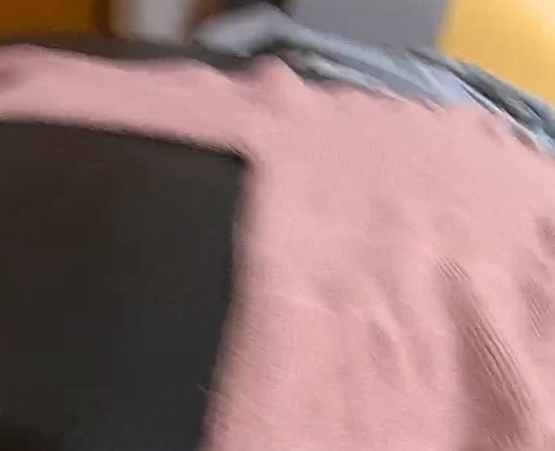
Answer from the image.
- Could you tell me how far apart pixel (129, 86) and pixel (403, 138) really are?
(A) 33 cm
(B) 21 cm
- B
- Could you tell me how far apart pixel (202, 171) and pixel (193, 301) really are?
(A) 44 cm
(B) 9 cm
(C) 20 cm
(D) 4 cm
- B
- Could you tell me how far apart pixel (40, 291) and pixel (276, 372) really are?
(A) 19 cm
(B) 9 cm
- B
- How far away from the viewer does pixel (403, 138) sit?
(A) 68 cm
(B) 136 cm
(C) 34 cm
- C
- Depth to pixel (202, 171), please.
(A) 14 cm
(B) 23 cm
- B
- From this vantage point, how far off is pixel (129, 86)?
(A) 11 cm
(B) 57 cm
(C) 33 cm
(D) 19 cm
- C
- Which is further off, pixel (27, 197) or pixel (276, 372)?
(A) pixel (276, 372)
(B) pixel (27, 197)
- B
